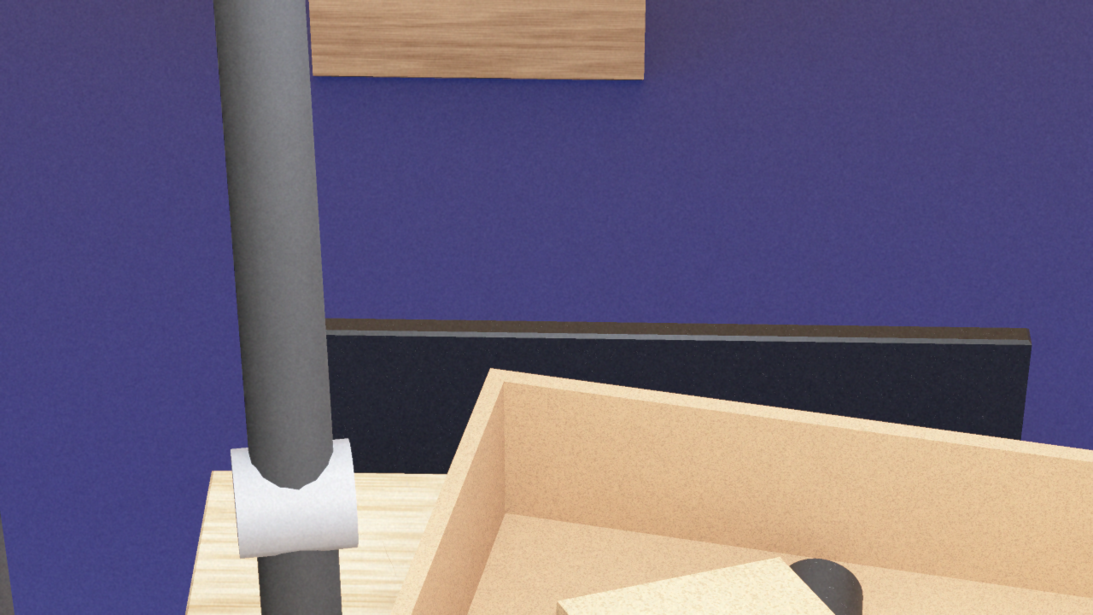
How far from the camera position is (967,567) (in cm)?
205.7

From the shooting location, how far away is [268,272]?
1734mm

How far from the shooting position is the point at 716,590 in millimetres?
1836

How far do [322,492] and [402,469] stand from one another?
1.652 m

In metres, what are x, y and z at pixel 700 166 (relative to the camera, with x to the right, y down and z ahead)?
(0.206, -0.189, 4.002)

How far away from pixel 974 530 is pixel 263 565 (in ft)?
1.655

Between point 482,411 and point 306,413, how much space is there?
0.265 m

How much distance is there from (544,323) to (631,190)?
0.635m

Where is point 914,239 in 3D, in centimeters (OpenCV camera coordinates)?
(47.6, -8.8, 386.0)

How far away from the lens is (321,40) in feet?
13.621

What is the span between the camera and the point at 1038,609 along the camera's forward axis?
203.9 centimetres

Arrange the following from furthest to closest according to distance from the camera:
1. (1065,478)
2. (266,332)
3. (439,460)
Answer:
1. (439,460)
2. (1065,478)
3. (266,332)

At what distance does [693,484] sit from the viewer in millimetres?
2070

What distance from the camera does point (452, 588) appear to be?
1.976 meters

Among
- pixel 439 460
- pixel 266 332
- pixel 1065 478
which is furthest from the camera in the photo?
pixel 439 460

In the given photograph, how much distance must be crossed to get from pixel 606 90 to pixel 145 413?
3.037 feet

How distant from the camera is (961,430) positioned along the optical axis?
3.400 meters

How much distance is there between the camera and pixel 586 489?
209.4 cm

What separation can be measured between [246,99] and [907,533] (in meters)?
0.618

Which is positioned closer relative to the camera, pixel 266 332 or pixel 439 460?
pixel 266 332

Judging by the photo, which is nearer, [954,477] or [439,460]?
[954,477]

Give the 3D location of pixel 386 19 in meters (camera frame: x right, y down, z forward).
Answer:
(-0.221, -0.398, 4.129)
